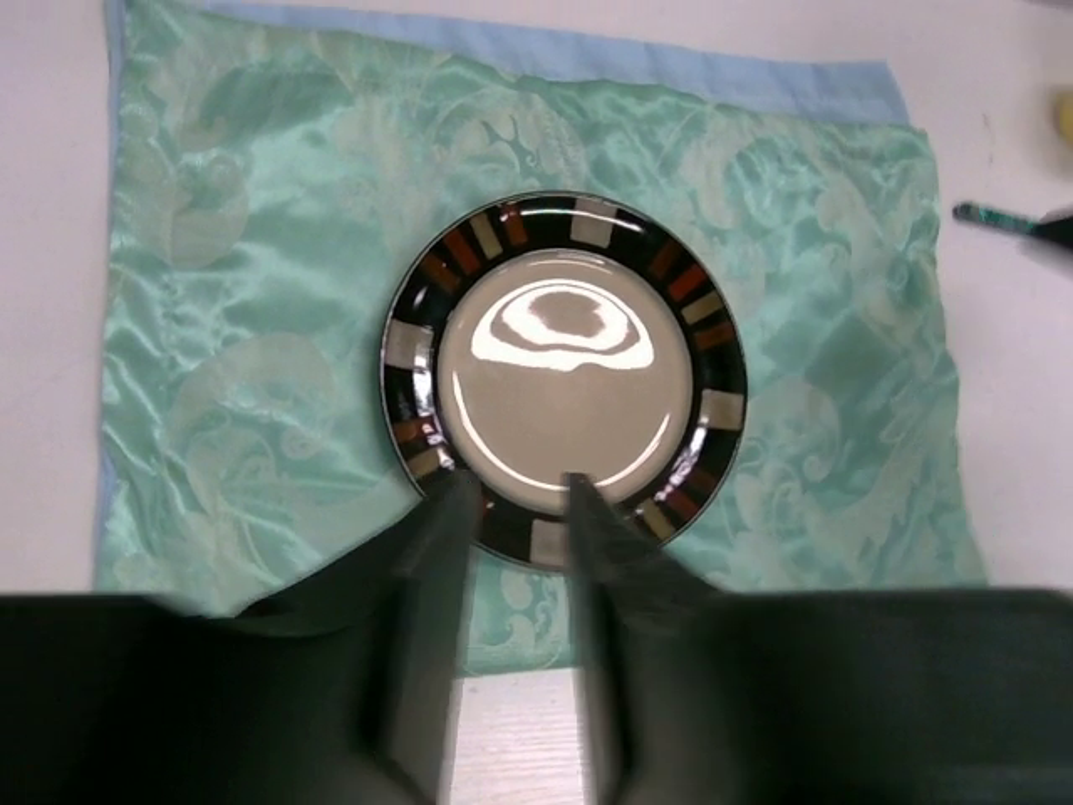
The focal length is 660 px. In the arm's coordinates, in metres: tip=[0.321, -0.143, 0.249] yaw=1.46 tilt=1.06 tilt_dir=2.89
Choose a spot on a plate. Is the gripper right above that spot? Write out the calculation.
Plate: pixel (560, 339)
Spot straight below the gripper: (429, 502)
Error right in the image ≈ 0.077 m
Error up in the image ≈ 0.097 m
Image right, in the arm's axes = (cos(yaw), sin(yaw)) = (cos(1.46), sin(1.46)) = (0.111, 0.994)
Image up, in the arm's axes = (-sin(yaw), cos(yaw)) = (-0.994, 0.111)
Move = error right × image right + error up × image up = 0.077 × (0.111, 0.994) + 0.097 × (-0.994, 0.111) = (-0.088, 0.087) m
New position = tip + move = (0.321, -0.143) + (-0.088, 0.087) = (0.233, -0.056) m
Distance to move = √((-0.088)² + 0.087²) = 0.124 m
Lined up (within 0.02 m)? 0.124 ≥ 0.02, so no
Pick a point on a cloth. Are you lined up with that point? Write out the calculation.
Cloth: pixel (292, 160)
Spot straight below the gripper: (429, 502)
Error right in the image ≈ -0.083 m
Error up in the image ≈ 0.193 m
Image right, in the arm's axes = (cos(yaw), sin(yaw)) = (cos(1.46), sin(1.46)) = (0.111, 0.994)
Image up, in the arm's axes = (-sin(yaw), cos(yaw)) = (-0.994, 0.111)
Move = error right × image right + error up × image up = -0.083 × (0.111, 0.994) + 0.193 × (-0.994, 0.111) = (-0.201, -0.061) m
New position = tip + move = (0.321, -0.143) + (-0.201, -0.061) = (0.120, -0.204) m
Distance to move = √((-0.201)² + (-0.061)²) = 0.210 m
Lined up (within 0.02 m)? 0.210 ≥ 0.02, so no
